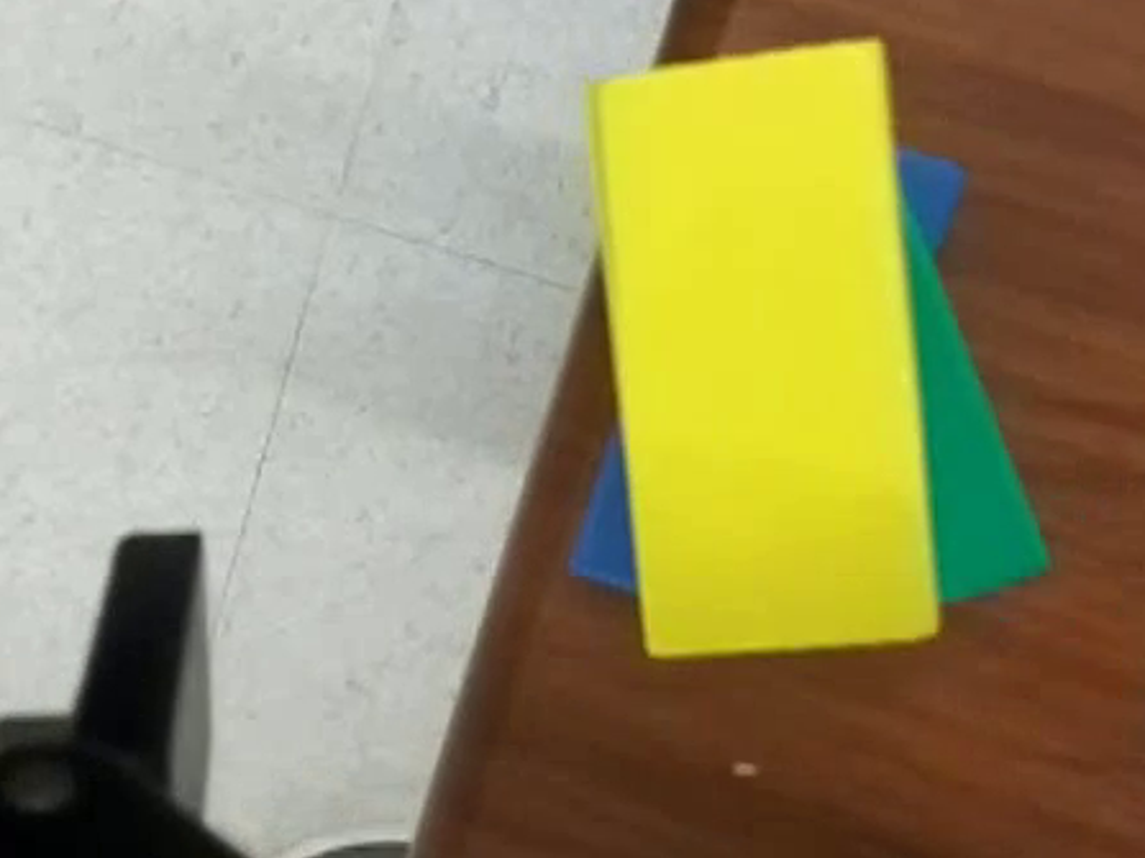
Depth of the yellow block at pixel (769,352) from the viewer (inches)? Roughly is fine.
about 7 inches
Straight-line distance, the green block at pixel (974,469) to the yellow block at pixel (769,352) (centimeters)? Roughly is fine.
about 3 centimeters
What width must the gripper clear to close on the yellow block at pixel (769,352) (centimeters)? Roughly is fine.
about 3 centimeters
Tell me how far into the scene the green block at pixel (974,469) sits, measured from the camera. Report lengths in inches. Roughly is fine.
about 8 inches
